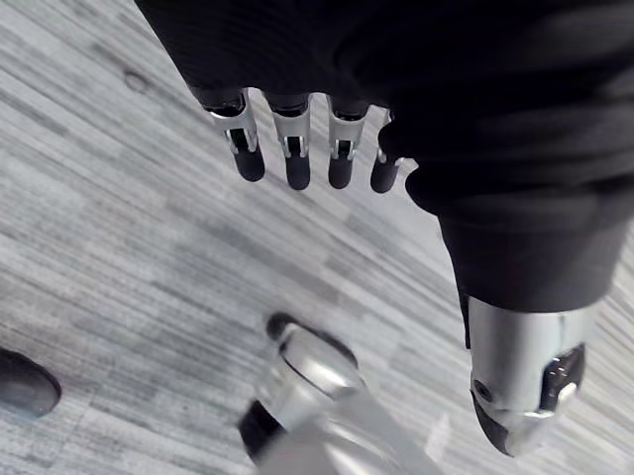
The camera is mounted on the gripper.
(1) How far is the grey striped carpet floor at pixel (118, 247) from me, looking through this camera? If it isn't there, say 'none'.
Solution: 0.500 m.
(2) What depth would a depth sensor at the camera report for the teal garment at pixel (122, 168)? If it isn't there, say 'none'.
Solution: none
